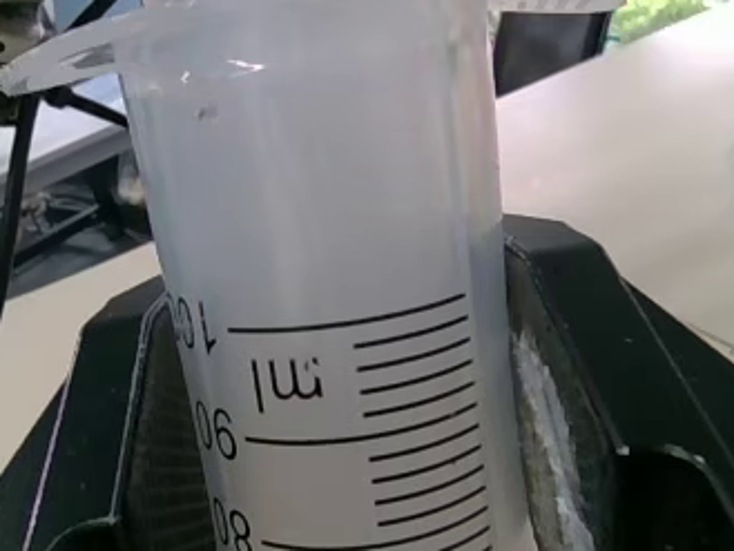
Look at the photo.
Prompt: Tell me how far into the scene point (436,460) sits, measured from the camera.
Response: Maybe 0.080 meters.

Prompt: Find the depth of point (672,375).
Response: Maybe 0.067 meters.

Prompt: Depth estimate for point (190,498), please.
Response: Roughly 0.078 meters.

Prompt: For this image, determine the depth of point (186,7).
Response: About 0.071 meters.

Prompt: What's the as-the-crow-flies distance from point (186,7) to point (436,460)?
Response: It's about 0.044 meters.

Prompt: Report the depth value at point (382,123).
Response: It's about 0.072 meters away.

